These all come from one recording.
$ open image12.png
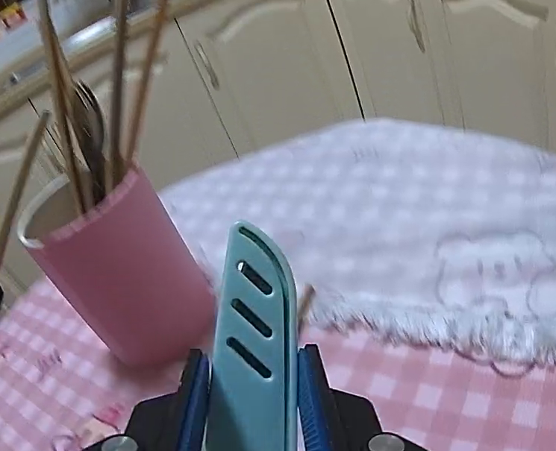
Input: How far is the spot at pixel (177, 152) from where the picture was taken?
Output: 125.4 cm
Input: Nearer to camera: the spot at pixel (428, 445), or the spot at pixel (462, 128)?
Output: the spot at pixel (428, 445)
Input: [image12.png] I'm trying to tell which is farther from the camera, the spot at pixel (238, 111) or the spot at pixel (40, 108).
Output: the spot at pixel (238, 111)
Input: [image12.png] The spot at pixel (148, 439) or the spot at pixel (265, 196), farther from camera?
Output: the spot at pixel (265, 196)
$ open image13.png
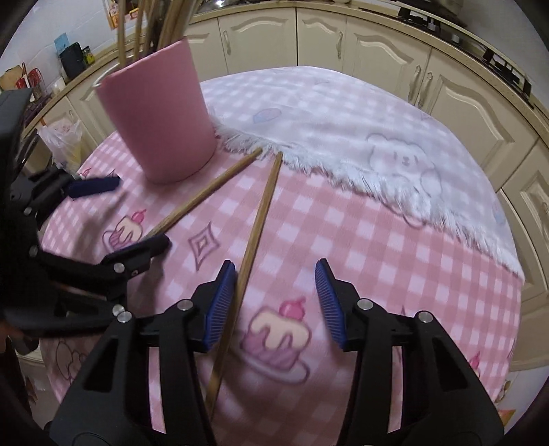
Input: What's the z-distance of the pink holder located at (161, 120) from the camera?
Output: 12.1 cm
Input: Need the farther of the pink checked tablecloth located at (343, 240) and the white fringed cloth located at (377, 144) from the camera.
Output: the white fringed cloth
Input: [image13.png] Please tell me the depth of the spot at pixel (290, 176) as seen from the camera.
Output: 16.3 cm
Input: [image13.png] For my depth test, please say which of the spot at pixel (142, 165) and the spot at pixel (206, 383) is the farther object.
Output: the spot at pixel (142, 165)
